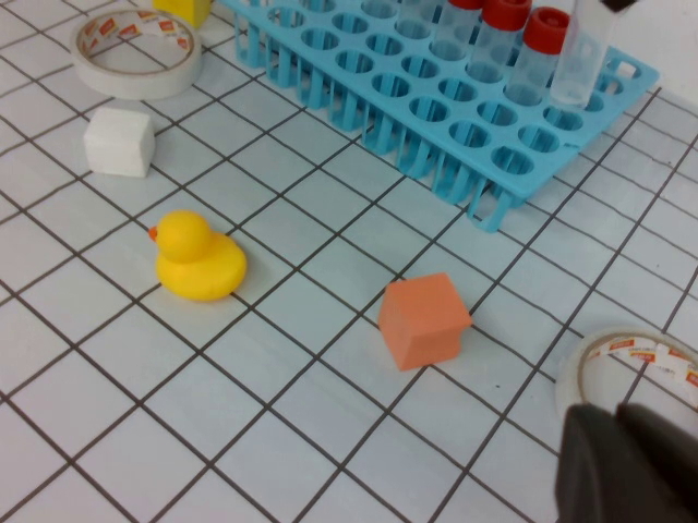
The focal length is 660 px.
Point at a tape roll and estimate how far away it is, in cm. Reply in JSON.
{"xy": [93, 37], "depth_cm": 50.3}
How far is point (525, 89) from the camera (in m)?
0.46
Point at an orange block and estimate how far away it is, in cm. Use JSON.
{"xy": [422, 318], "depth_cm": 34.0}
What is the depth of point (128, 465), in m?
0.31
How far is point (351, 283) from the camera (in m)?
0.40
